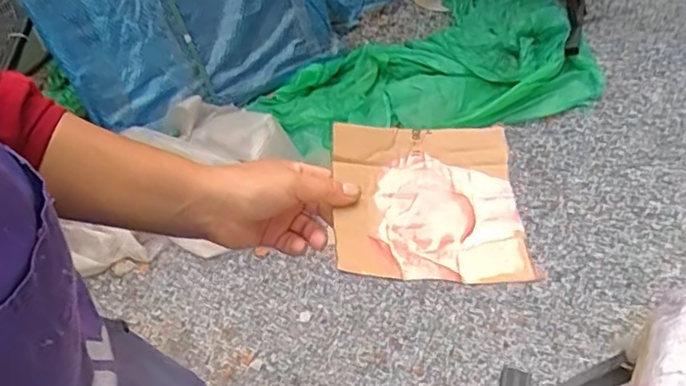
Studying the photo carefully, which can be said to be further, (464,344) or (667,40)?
(667,40)

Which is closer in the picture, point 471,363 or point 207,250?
point 471,363

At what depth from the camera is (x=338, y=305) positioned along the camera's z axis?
1.447 m

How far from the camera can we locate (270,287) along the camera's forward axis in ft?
4.840

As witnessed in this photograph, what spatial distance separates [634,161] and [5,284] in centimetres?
178.5

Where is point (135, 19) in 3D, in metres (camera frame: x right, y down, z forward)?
(-0.560, -0.469, 1.610)

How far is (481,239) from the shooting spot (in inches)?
18.88

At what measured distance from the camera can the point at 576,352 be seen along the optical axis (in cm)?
136.3

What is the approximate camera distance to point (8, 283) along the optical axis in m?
0.204

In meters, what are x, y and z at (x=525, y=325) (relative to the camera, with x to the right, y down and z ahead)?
(0.431, 0.313, 1.407)

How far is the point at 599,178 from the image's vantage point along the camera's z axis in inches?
65.34

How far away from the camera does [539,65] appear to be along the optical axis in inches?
71.50

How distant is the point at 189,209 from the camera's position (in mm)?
433

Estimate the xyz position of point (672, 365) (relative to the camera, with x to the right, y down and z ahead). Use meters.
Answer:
(0.385, 0.201, 0.694)

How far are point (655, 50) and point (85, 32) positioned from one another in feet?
5.973

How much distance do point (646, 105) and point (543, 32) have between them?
1.344 feet

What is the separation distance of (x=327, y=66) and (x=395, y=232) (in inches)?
56.07

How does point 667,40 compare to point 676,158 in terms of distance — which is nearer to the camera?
point 676,158

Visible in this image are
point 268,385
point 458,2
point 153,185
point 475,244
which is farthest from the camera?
point 458,2

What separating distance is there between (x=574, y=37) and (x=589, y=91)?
0.176 m

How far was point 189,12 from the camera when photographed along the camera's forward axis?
1.640 meters

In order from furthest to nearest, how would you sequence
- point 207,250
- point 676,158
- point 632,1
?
point 632,1, point 676,158, point 207,250

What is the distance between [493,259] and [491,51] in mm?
1523
